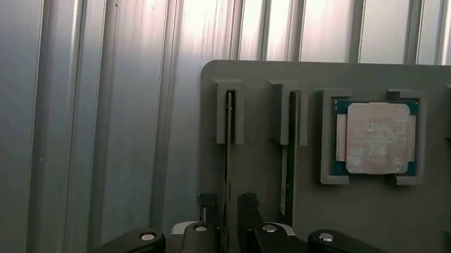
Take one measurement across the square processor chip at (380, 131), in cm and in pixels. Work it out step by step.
True span ≈ 4.4 cm
Edges: (380, 102), (380, 174)
Span in pixels = 174 - 102 = 72 px
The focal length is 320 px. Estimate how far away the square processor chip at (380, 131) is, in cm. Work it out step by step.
Depth = focal length * true span / span in pixels = 320 * 4.4 / 72 = 19.6 cm
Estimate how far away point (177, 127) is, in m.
0.207
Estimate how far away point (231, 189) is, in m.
0.201
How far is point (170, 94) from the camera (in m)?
0.210
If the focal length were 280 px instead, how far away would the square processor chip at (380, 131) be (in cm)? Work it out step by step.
Depth = focal length * true span / span in pixels = 280 * 4.4 / 72 = 17.1 cm
